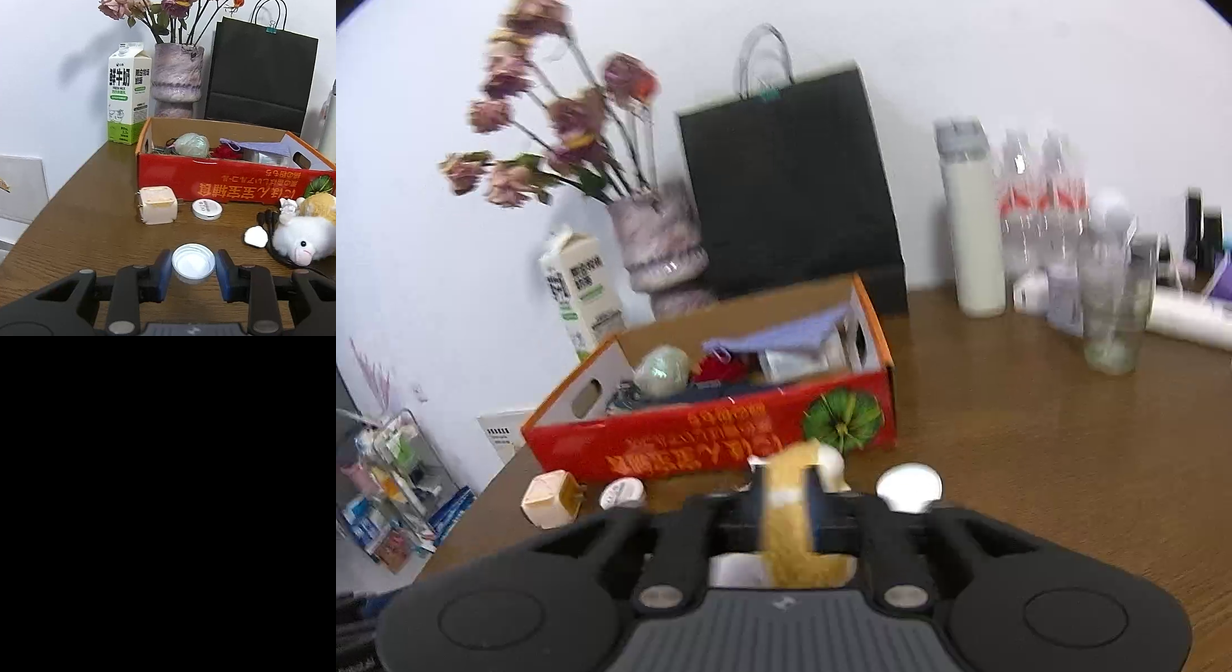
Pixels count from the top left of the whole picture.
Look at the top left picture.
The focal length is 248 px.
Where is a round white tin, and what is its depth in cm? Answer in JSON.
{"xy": [206, 209], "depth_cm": 32.7}
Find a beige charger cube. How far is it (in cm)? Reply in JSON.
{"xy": [156, 205], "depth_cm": 28.8}
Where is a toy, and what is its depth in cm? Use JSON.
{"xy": [316, 230], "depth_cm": 25.7}
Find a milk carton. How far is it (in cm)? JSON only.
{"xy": [128, 93], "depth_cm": 47.1}
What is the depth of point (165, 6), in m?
0.380
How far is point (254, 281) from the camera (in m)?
0.091
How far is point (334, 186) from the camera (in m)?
0.363
